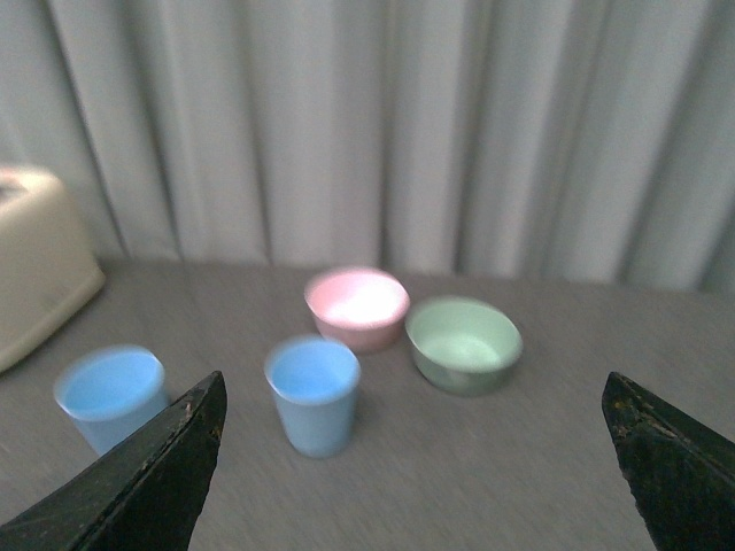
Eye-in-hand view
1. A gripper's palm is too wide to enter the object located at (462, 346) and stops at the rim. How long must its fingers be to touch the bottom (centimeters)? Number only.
4.5
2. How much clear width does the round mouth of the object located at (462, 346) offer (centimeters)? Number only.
11.0
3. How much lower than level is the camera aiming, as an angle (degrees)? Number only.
31
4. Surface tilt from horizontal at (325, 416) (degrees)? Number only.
83
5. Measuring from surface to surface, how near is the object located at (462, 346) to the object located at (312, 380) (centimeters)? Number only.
8.4
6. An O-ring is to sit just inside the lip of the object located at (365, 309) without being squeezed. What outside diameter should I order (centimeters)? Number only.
11.5
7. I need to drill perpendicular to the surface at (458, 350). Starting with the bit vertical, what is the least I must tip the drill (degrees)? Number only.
9
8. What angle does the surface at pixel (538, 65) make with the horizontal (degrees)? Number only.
87
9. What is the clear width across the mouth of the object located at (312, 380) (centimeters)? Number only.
7.1
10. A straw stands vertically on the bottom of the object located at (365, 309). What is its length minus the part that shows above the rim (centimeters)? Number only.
4.4
